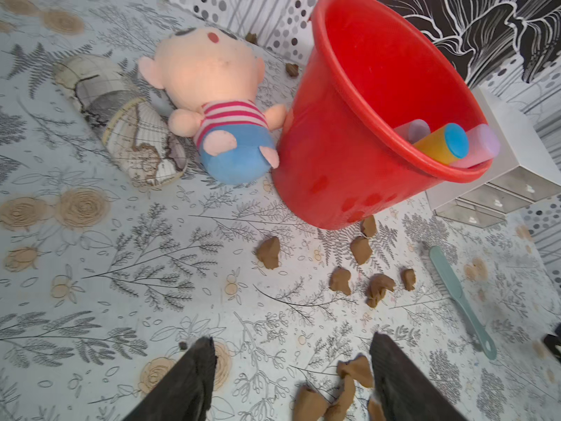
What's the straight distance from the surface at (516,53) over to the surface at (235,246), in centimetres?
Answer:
approx. 69.1 cm
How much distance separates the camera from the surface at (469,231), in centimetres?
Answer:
approx. 47.4 cm
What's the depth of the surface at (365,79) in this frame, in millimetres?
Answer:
approx. 307 mm
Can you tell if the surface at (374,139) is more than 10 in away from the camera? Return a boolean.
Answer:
false
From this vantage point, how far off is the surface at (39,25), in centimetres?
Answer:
approx. 28.7 cm
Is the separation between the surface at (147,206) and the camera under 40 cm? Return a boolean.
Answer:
true
